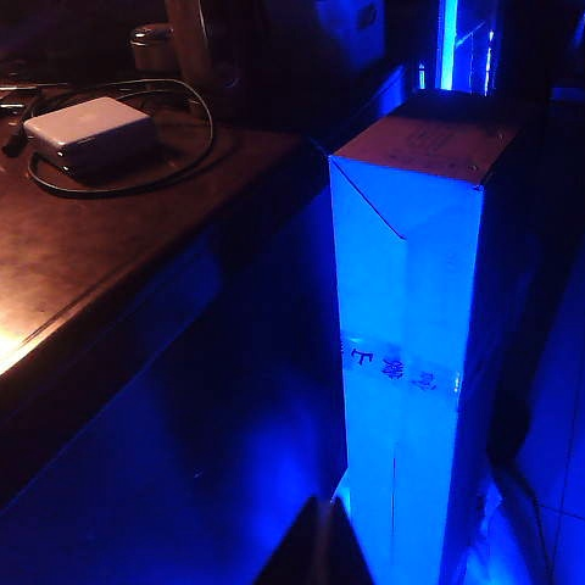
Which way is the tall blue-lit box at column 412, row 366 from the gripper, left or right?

Right

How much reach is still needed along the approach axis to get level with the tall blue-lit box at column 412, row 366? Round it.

12 inches

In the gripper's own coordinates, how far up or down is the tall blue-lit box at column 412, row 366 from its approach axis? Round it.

Down 8 inches

